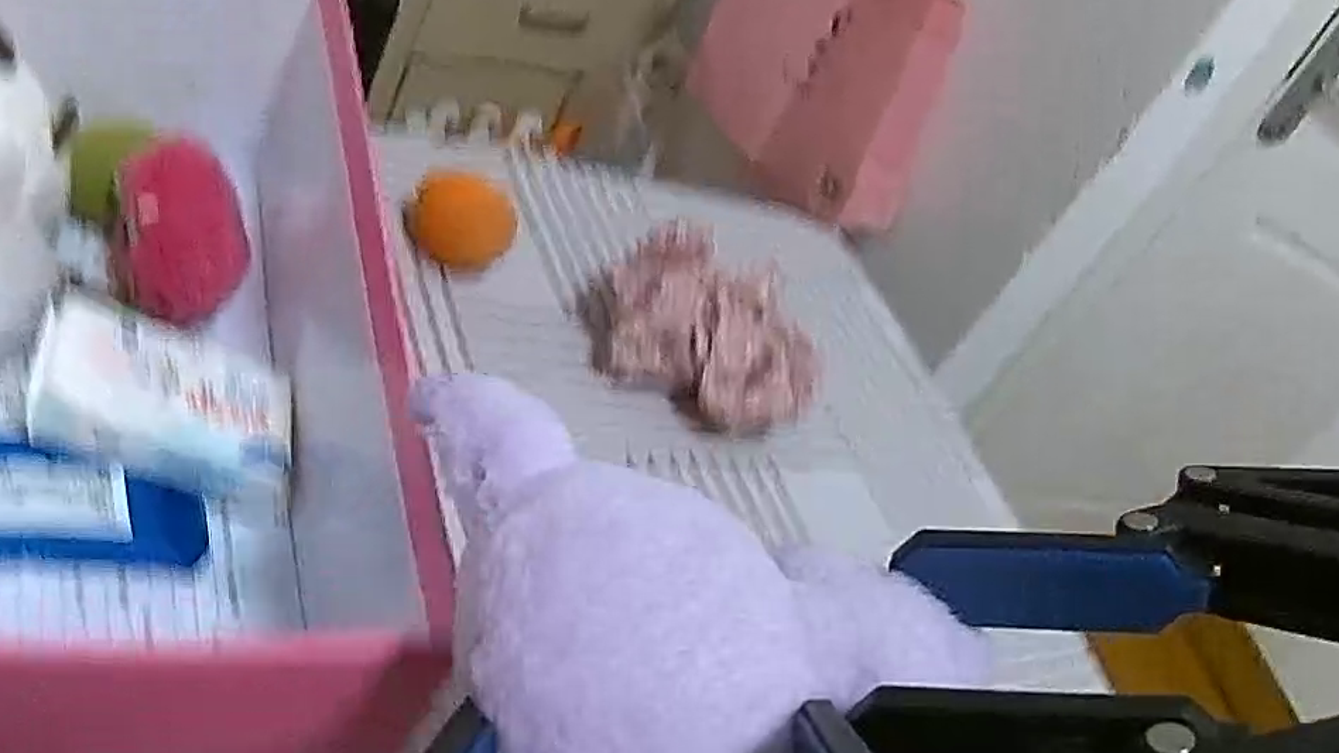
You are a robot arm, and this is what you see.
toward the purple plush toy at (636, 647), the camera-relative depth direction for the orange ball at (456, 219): closer
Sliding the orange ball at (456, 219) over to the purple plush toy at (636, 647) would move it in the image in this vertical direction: down.
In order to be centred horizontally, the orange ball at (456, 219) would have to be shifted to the right.
